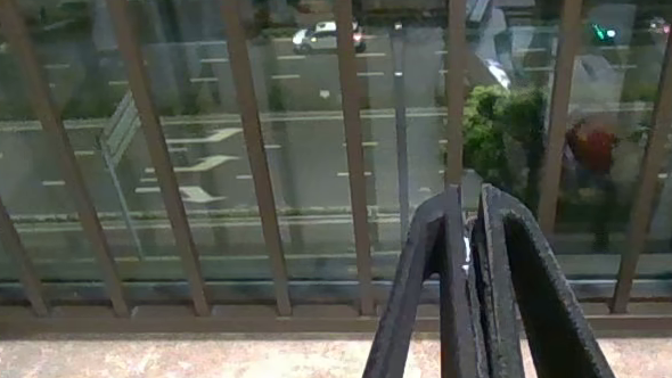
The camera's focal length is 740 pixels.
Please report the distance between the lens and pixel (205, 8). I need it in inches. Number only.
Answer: 36.3
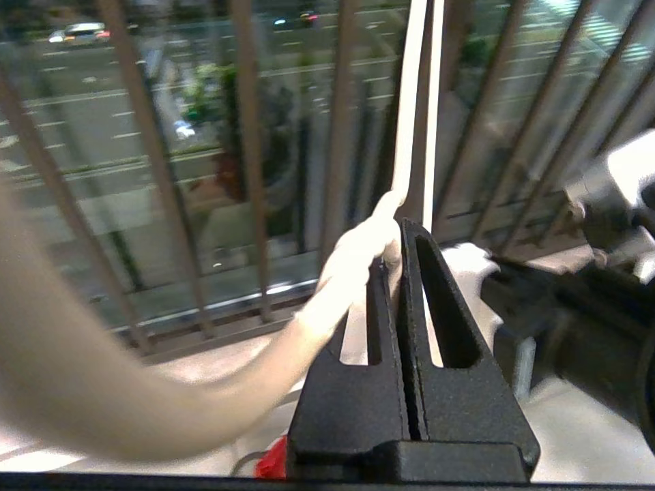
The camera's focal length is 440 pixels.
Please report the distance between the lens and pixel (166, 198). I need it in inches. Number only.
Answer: 27.5
